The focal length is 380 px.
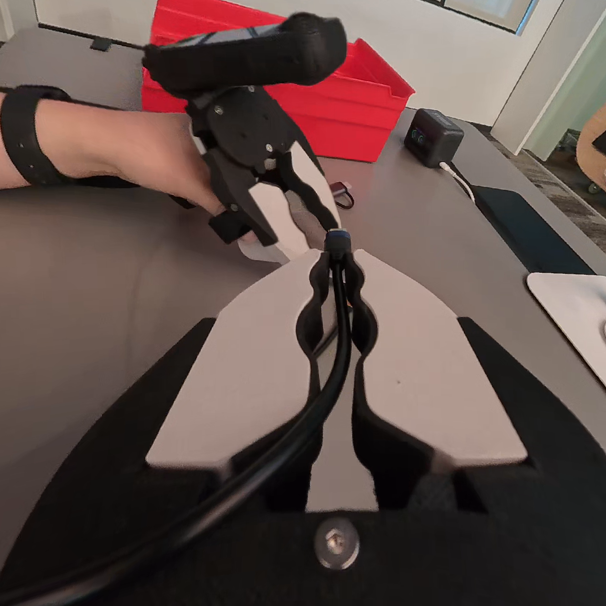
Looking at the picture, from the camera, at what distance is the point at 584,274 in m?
0.440

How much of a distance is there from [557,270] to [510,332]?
0.526ft

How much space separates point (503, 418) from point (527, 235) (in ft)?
1.608

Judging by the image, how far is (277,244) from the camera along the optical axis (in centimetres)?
27.2

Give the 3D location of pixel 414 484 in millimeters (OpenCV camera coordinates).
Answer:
(21, 32, 70)

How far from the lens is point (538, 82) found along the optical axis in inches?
107.26

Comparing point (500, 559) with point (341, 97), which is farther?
point (341, 97)

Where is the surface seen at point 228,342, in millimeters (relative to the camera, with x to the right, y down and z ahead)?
(-16, 9, 92)

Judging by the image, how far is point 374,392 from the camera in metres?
0.077

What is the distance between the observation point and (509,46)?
8.856 feet

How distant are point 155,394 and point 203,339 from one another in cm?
1.7

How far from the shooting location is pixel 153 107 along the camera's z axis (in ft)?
1.293

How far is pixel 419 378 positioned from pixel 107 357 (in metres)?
0.216

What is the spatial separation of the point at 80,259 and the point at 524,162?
3502mm

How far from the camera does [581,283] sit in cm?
41.6

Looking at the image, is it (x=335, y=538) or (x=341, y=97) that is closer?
(x=335, y=538)

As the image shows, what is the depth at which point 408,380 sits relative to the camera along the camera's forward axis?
0.079 m

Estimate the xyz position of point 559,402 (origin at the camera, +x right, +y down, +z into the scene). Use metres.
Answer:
(0.050, 0.019, 0.071)

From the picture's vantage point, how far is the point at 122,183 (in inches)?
13.79
